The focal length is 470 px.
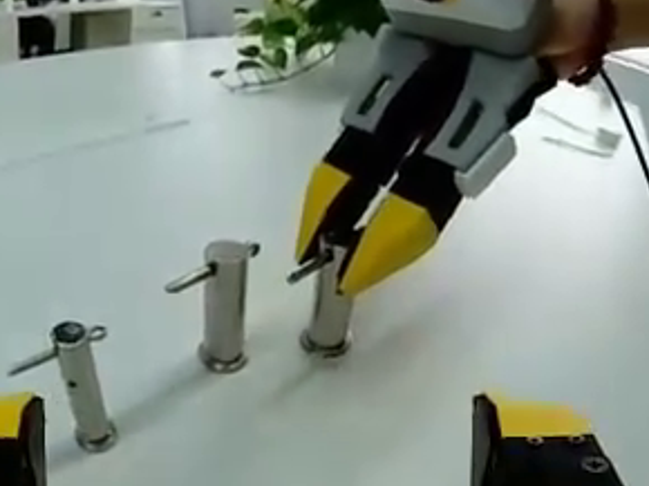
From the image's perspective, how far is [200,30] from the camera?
1.565 m

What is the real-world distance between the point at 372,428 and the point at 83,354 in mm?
133

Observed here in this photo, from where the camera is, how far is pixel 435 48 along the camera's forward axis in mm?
211

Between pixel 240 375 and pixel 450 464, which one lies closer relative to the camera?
pixel 450 464

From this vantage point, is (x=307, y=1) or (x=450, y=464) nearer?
(x=450, y=464)

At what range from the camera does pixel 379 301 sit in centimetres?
29.8

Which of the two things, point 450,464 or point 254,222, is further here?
point 254,222

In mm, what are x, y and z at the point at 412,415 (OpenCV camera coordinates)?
(45, 85, 221)

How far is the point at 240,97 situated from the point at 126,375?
55.2cm

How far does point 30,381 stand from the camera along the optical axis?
0.626 feet

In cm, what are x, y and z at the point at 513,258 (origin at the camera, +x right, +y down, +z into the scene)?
(15.6, 1.5, 36.8)

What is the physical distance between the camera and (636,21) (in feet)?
0.667

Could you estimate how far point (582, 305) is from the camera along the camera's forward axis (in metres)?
0.322

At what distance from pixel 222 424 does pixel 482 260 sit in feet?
0.791

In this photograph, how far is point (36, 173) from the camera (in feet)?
1.240

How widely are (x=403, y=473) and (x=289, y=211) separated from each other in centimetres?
24.2

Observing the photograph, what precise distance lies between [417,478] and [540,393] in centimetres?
9.8

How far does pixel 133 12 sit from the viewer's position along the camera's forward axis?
9.370 ft

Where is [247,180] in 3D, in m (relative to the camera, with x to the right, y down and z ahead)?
(-0.070, -0.057, 0.424)

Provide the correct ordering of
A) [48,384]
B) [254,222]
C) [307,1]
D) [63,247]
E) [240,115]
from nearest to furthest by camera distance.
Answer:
[48,384] → [63,247] → [254,222] → [240,115] → [307,1]

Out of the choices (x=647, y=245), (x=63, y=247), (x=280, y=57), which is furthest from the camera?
(x=280, y=57)

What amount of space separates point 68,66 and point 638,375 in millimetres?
991

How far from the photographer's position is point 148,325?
0.804 ft
